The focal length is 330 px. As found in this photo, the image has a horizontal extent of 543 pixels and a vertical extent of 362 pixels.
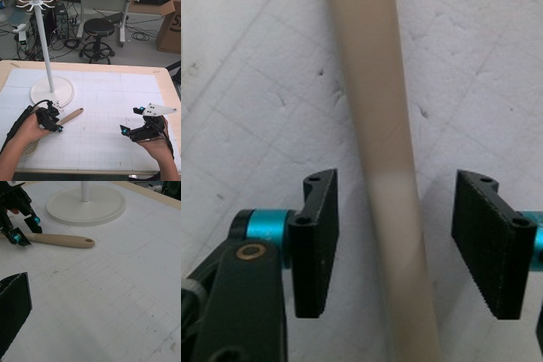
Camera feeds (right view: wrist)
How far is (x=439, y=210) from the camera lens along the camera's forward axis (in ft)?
0.36

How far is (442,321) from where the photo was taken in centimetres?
10.8

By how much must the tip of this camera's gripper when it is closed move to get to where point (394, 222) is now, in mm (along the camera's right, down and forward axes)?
(-2, 3, -27)

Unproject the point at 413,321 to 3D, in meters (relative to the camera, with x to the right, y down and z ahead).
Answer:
(0.014, 0.037, 0.086)

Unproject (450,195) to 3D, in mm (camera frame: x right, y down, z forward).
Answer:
(30, 5, 112)

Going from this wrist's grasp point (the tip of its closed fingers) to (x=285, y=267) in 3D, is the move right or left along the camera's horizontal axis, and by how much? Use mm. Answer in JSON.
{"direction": "left", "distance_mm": 28}

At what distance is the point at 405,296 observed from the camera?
3.37 inches

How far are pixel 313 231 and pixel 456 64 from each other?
84 millimetres

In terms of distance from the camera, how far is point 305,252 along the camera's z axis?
7.0 cm

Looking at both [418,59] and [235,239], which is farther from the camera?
[418,59]

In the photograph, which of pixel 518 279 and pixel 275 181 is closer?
pixel 518 279

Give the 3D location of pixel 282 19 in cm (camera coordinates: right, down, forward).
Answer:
(-2.8, -5.8, 11.8)

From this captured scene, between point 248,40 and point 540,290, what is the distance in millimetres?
127

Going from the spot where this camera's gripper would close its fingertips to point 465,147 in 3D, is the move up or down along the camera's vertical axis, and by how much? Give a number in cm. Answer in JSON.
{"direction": "up", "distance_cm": 1.9}

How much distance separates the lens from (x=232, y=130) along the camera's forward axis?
0.11 m

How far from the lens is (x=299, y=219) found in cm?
7.2

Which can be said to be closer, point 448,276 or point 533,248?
point 533,248

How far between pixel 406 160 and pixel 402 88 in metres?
0.02

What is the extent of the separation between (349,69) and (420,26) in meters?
0.05

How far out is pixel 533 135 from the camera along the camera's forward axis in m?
0.12

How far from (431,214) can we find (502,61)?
62 millimetres

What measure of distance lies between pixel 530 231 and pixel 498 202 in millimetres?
11

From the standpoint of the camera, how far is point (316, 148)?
4.44 inches

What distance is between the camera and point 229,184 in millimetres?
111

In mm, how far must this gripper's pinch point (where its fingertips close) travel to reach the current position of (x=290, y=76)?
57
